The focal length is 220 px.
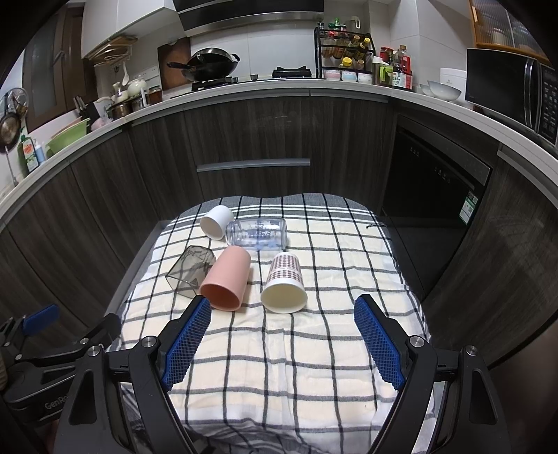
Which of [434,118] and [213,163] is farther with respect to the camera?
[213,163]

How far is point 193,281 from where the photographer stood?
14.93 inches

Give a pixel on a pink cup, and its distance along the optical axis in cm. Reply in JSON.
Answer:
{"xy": [227, 279], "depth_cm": 33.1}

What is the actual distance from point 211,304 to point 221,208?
0.236 meters

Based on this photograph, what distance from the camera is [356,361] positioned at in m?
0.276

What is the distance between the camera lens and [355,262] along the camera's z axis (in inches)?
16.92

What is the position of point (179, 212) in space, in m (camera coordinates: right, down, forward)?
(-0.648, -0.175, 1.236)

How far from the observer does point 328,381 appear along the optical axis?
0.258 meters

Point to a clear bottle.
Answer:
[258, 233]

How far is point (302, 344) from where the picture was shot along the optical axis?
1.009ft

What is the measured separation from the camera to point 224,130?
2.958 feet

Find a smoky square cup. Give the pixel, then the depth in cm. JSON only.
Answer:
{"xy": [191, 267], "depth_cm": 39.0}

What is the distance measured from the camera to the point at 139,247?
1.088 meters

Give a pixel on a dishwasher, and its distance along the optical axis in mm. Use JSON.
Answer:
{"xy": [443, 182], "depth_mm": 519}

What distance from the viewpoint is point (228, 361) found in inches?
11.28

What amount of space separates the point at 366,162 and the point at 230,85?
2.432ft

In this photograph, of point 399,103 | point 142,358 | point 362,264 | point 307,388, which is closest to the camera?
point 142,358

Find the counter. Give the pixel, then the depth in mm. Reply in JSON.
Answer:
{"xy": [244, 87], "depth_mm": 744}

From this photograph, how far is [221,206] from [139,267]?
0.957 metres

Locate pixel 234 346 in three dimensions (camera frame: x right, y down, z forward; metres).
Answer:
(-0.076, 0.170, 0.307)

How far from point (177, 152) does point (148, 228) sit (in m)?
0.529

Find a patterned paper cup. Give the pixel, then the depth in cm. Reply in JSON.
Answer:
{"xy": [284, 285], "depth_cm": 31.6}

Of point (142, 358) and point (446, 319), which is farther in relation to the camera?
point (446, 319)
